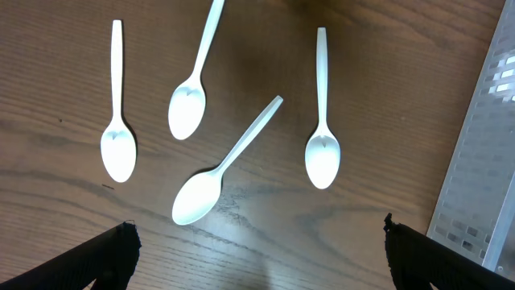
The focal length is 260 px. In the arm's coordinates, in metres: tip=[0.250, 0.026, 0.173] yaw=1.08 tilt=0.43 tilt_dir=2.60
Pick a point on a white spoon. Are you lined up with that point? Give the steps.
White spoon: pixel (117, 141)
Where the gripper would land: (254, 171)
Gap right in the image ≈ -0.145 m
Gap up in the image ≈ 0.032 m
Image right, in the arm's axes = (cos(yaw), sin(yaw)) = (cos(1.08), sin(1.08)) = (0.471, 0.882)
Image up, in the arm's axes = (-sin(yaw), cos(yaw)) = (-0.882, 0.471)
Move = gap right * image right + gap up * image up = -0.145 * (0.471, 0.882) + 0.032 * (-0.882, 0.471) = (-0.097, -0.113) m
Goal = tip + move = (0.250, 0.026) + (-0.097, -0.113) = (0.153, -0.087) m
Length of the move = sqrt((-0.097)^2 + (-0.113)^2) = 0.149 m
Lined up (within 0.02 m)? 0.149 >= 0.02, so no
